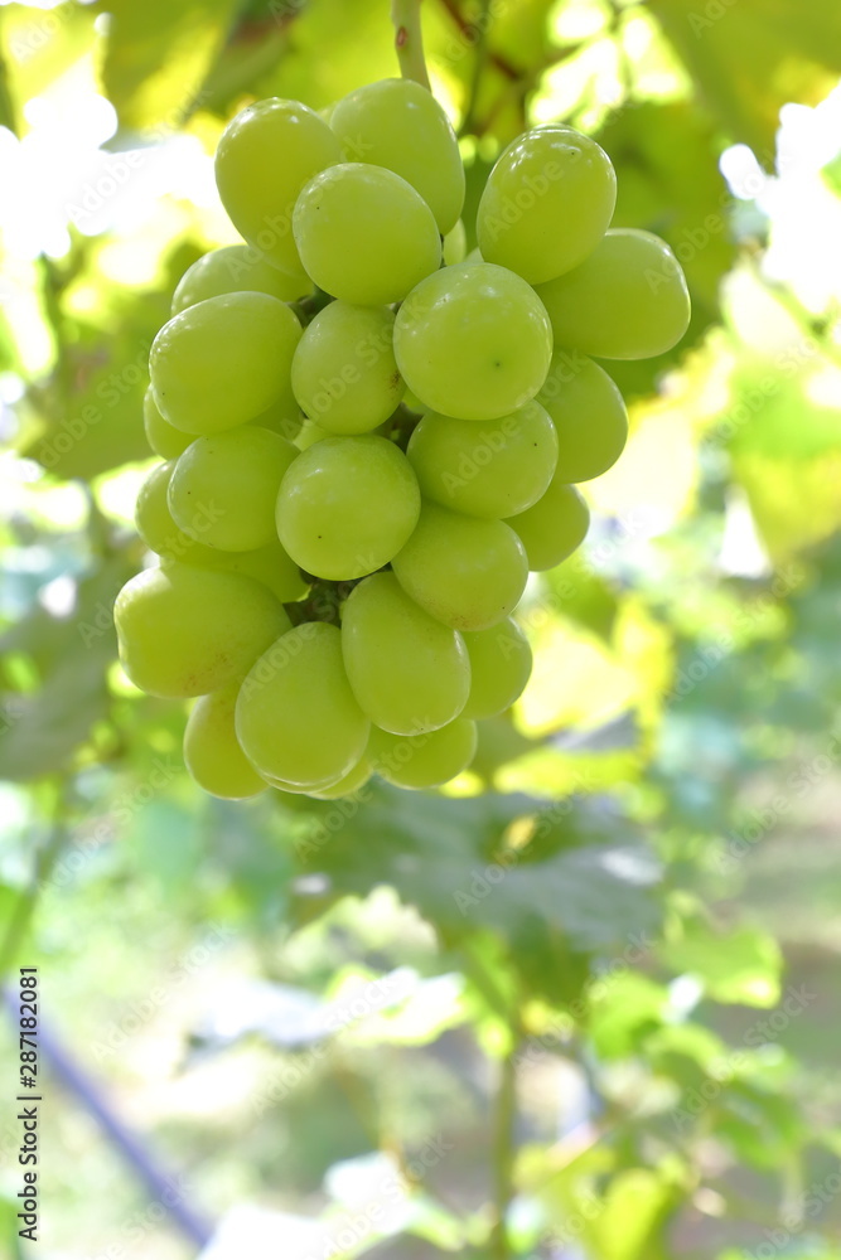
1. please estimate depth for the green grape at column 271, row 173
29.6 cm
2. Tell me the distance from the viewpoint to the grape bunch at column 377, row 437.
29.8 cm
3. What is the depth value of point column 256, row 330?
29.5 cm
